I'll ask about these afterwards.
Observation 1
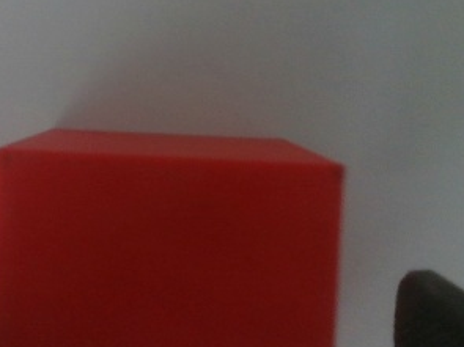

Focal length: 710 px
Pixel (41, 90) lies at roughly 0.156 meters from the camera.
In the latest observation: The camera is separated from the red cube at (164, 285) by 0.105 meters.
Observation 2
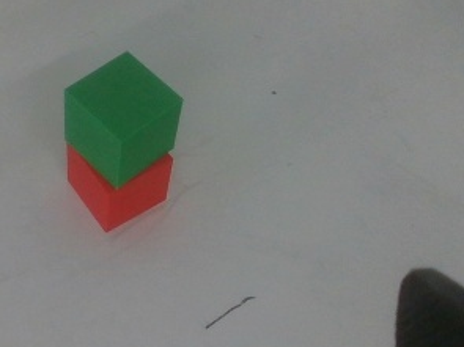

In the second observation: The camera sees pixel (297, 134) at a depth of 0.553 meters.
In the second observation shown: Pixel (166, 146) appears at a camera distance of 0.446 meters.
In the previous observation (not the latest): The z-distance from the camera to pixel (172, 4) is 0.158 meters.
